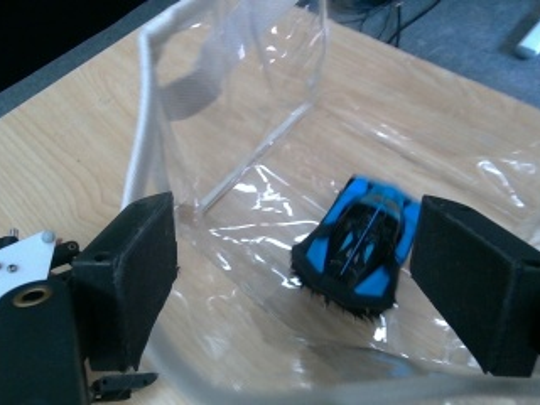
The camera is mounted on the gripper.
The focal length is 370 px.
The camera is separated from the spot at (525, 56) by 1.26 m.
The photo places the spot at (363, 29) at a depth of 1.40 m.
The distance of the spot at (201, 137) from the spot at (525, 56) is about 1.36 m.
When the spot at (201, 137) and the spot at (63, 22) are compared by distance to the camera, the closer is the spot at (201, 137).
